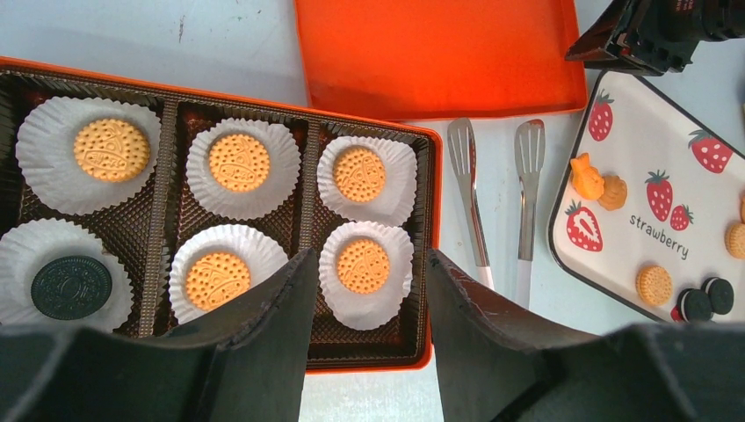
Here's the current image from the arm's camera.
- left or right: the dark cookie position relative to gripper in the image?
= left
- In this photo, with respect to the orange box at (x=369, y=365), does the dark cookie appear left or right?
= left
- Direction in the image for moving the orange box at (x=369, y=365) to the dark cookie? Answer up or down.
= up
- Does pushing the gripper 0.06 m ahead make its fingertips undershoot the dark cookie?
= No
